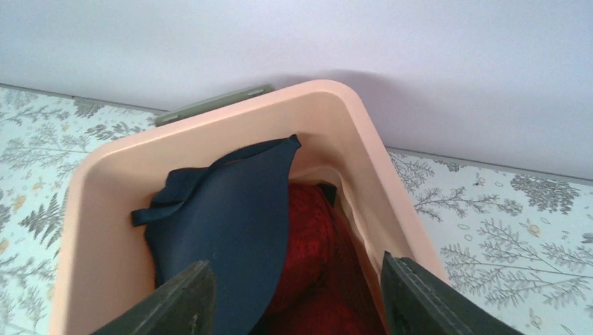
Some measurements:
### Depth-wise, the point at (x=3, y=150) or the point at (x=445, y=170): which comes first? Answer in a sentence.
In the comparison between the point at (x=3, y=150) and the point at (x=445, y=170), the closer to the camera is the point at (x=445, y=170).

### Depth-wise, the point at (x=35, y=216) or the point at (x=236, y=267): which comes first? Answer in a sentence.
In the comparison between the point at (x=35, y=216) and the point at (x=236, y=267), the closer to the camera is the point at (x=236, y=267).

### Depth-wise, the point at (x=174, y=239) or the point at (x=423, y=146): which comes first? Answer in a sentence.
In the comparison between the point at (x=174, y=239) and the point at (x=423, y=146), the closer to the camera is the point at (x=174, y=239).

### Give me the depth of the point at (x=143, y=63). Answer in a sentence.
The z-distance from the camera to the point at (x=143, y=63) is 33.6 centimeters.

